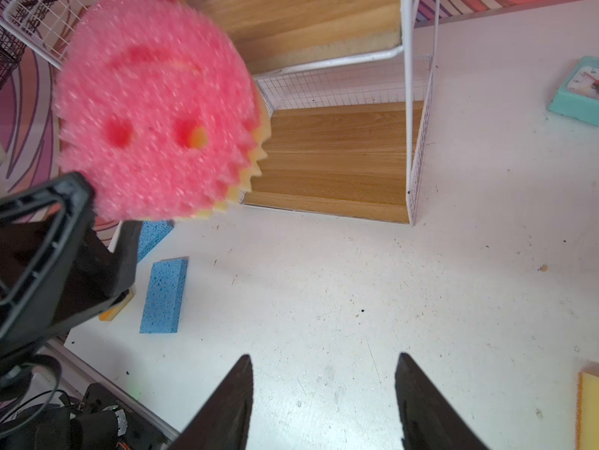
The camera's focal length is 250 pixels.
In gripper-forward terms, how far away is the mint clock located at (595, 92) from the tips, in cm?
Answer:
25.8 cm
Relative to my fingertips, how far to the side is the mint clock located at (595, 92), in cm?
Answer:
32.1 cm to the right
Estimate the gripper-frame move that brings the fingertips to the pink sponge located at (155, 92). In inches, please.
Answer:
3.1 in to the left, 3.4 in up and 3.0 in forward
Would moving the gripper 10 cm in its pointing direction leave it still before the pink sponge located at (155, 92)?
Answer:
no
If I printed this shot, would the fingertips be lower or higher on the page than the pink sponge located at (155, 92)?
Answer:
lower
